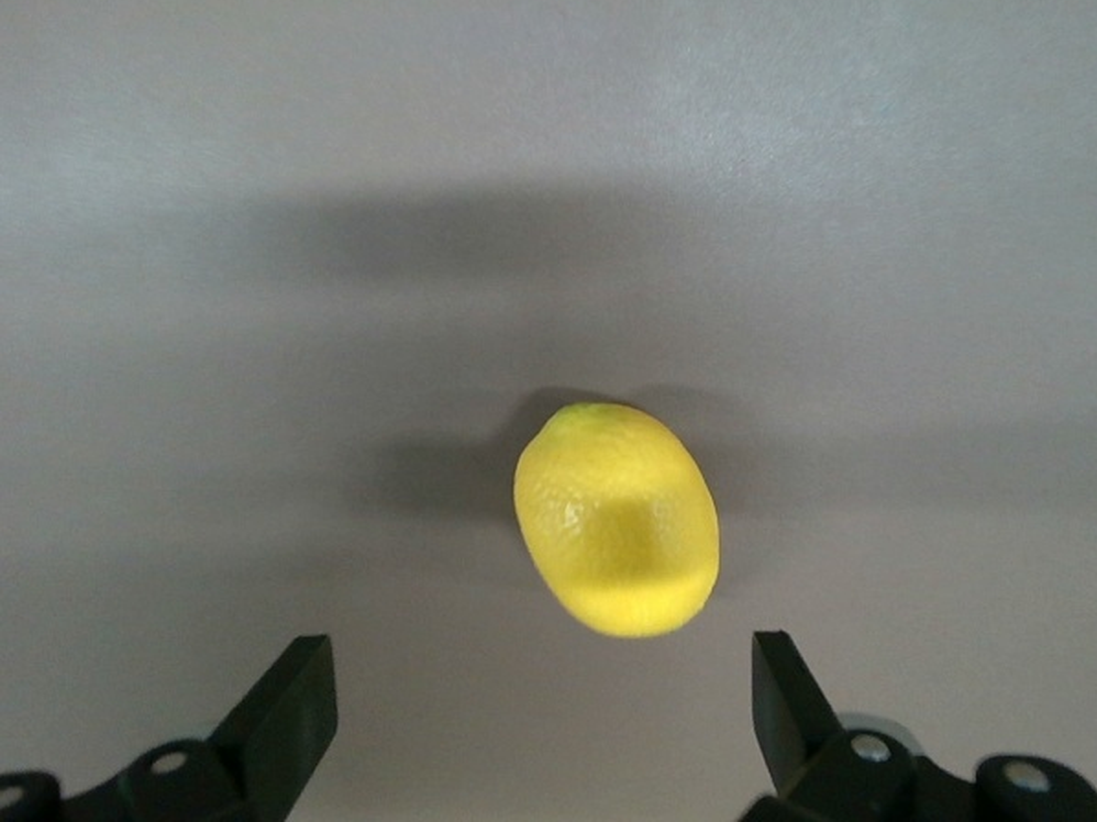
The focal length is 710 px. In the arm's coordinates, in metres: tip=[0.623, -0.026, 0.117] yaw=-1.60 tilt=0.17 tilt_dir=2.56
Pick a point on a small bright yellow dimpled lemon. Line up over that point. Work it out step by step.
Small bright yellow dimpled lemon: at (613, 501)
Where the gripper would land: (572, 523)
Error right in the picture ~ 0.013 m
Error up in the picture ~ 0.007 m
Picture right, in the arm's axes = (cos(yaw), sin(yaw)) = (cos(-1.60), sin(-1.60)) = (-0.029, -1.000)
Picture up, in the arm's axes = (-sin(yaw), cos(yaw)) = (1.000, -0.029)
Move = error right * picture right + error up * picture up = 0.013 * (-0.029, -1.000) + 0.007 * (1.000, -0.029) = (0.007, -0.013) m
New position = tip + move = (0.623, -0.026) + (0.007, -0.013) = (0.630, -0.039) m
Length of the move = sqrt(0.007**2 + (-0.013)**2) = 0.015 m
Lined up before the move (within 0.02 m)? 0.015 < 0.02, so yes
